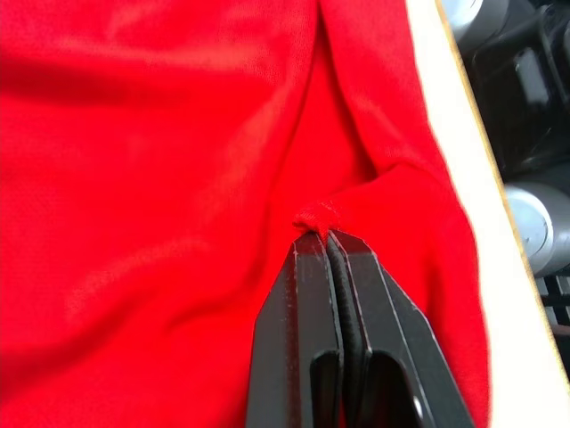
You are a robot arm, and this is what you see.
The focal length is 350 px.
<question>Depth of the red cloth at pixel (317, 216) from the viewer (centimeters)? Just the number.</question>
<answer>9.4</answer>
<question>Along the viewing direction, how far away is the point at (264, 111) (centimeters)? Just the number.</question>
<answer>12.0</answer>
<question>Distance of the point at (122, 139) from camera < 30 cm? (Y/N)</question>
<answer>Y</answer>
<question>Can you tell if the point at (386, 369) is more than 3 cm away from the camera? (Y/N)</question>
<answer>Y</answer>
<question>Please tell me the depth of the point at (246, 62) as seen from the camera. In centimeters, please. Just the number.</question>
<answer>12.5</answer>
